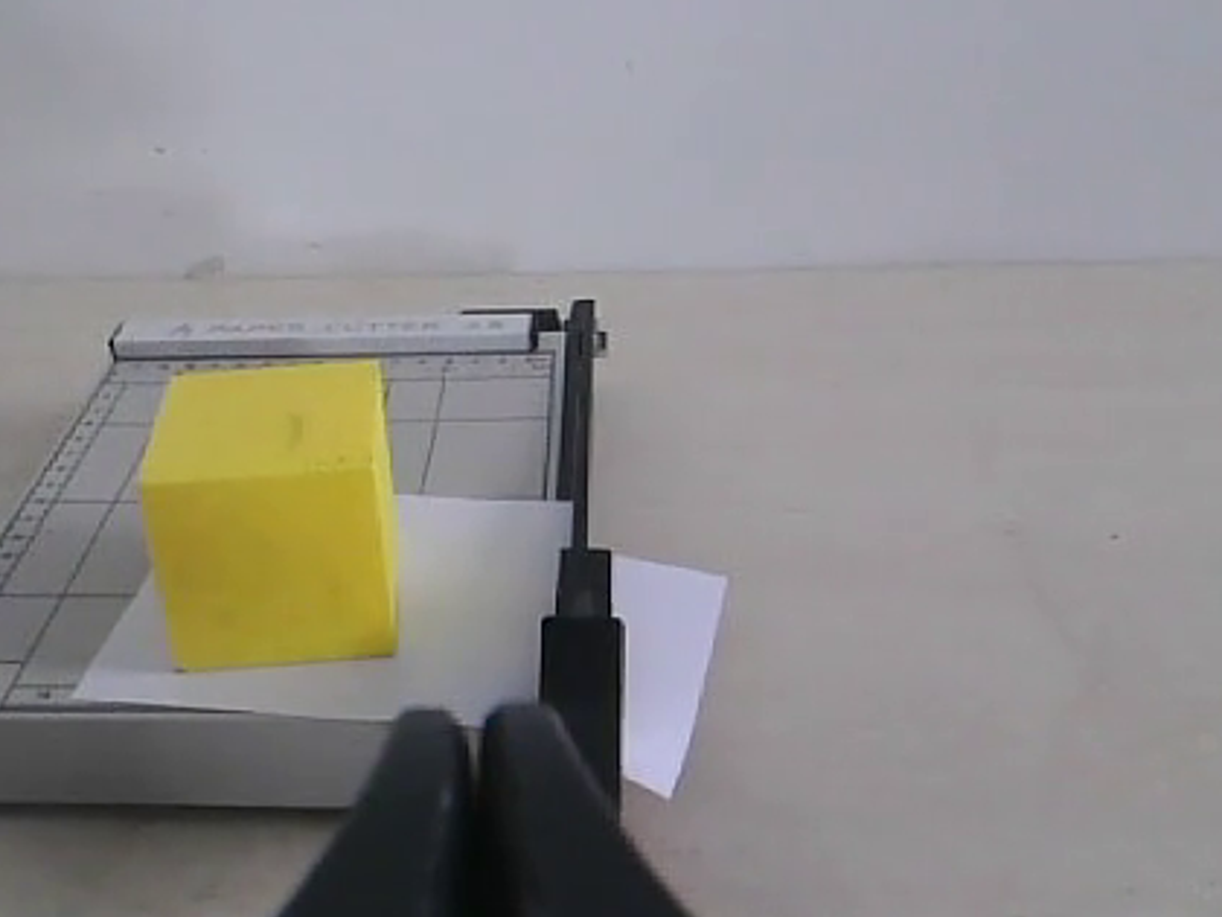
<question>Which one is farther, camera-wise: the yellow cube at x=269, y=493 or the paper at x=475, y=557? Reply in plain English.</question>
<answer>Of the yellow cube at x=269, y=493 and the paper at x=475, y=557, the one farther from the camera is the paper.</answer>
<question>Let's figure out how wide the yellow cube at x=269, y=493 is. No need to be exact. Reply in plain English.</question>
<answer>Edge to edge, the yellow cube at x=269, y=493 spans 6 cm.</answer>
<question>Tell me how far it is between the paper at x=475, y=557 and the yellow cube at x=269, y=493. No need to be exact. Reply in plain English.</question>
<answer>The real-world distance between the paper at x=475, y=557 and the yellow cube at x=269, y=493 is approximately 9 cm.</answer>
